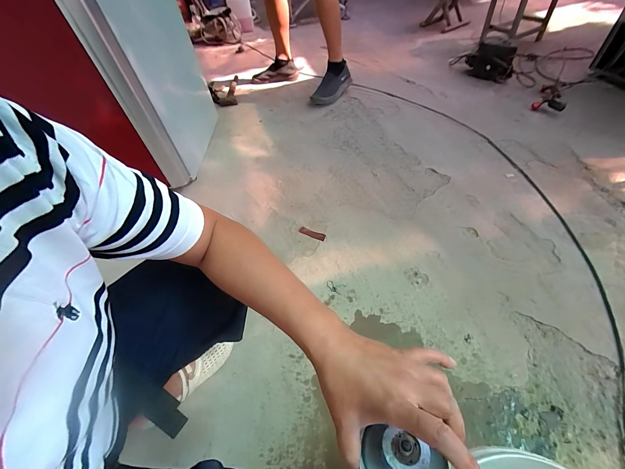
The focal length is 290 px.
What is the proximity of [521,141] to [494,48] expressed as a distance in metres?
0.618

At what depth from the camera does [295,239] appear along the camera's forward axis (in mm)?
917

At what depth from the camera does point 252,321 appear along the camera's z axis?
2.524 feet

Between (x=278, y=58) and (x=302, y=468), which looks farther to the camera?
(x=278, y=58)

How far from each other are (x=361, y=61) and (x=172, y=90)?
4.038ft

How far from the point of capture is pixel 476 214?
92.9 cm

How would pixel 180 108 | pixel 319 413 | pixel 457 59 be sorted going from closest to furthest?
pixel 319 413 < pixel 180 108 < pixel 457 59

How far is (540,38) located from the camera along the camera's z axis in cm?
171.4

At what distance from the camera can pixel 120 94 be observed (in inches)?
31.33

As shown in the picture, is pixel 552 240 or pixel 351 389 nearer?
pixel 351 389

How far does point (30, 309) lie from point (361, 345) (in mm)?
263

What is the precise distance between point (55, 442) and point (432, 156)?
141.3 centimetres

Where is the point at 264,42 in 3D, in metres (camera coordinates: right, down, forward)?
(-0.318, -1.282, 1.937)

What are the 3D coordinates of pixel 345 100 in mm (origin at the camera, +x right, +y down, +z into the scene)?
(168, -681, 1472)

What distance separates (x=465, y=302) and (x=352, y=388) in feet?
1.951

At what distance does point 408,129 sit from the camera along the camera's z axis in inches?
53.18

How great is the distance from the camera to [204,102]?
1298 mm

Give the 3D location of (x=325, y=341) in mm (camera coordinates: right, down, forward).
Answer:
(13, 106, 286)

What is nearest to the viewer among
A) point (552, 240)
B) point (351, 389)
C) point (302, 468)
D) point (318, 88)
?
point (351, 389)

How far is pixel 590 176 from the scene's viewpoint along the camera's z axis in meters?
1.020

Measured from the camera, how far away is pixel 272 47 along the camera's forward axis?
1.856m

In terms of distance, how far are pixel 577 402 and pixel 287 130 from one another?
1355 millimetres

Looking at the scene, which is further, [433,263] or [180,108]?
[180,108]
